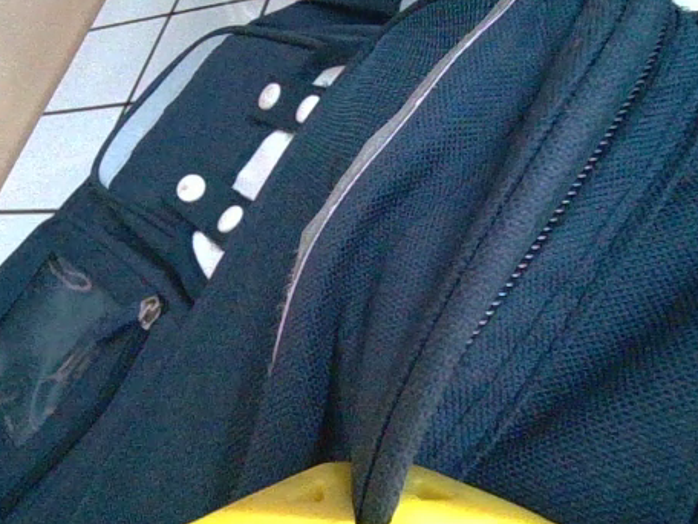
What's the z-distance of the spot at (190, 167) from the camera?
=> 31 cm
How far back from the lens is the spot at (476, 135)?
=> 11 cm
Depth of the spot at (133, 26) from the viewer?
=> 54 cm
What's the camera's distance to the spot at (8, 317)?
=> 32 cm
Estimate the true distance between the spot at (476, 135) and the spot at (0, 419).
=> 27 cm
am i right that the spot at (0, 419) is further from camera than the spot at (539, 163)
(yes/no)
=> yes
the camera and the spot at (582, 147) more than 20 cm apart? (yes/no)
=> no
